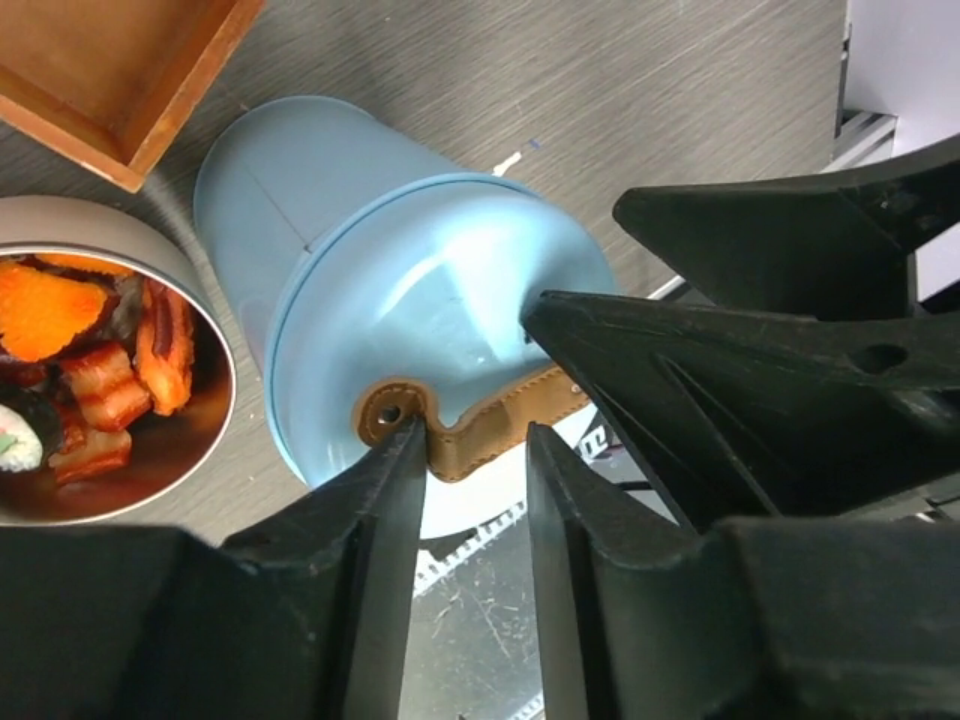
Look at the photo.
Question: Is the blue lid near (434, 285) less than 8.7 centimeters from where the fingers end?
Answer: yes

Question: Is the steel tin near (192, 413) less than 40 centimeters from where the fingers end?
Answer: yes

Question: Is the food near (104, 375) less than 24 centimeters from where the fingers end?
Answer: yes

